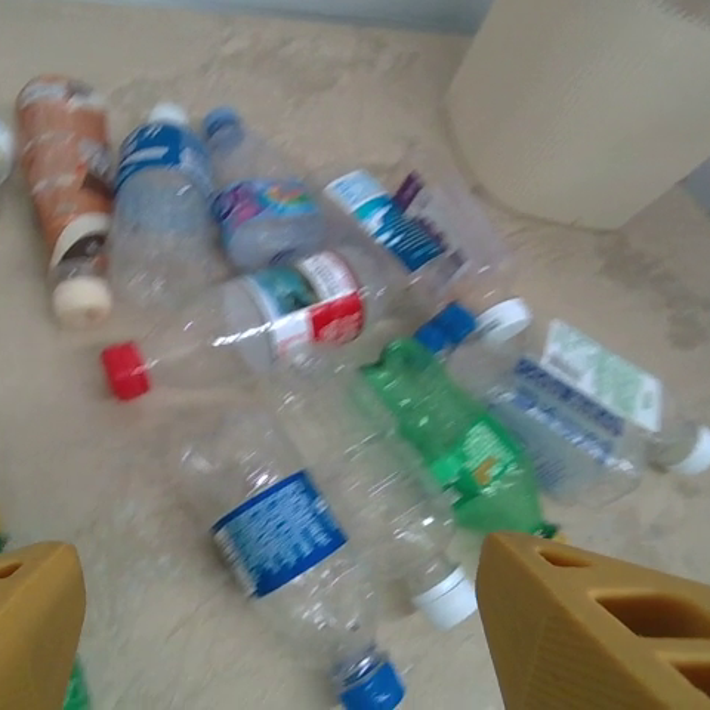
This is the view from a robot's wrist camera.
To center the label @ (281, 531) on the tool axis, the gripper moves 0.3 cm to the right and 12.2 cm down.
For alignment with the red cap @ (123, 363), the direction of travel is left.
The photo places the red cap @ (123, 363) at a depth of 31.3 cm.
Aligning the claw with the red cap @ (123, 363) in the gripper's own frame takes 8.2 cm to the left and 7.1 cm down.
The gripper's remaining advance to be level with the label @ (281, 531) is 13.6 cm.
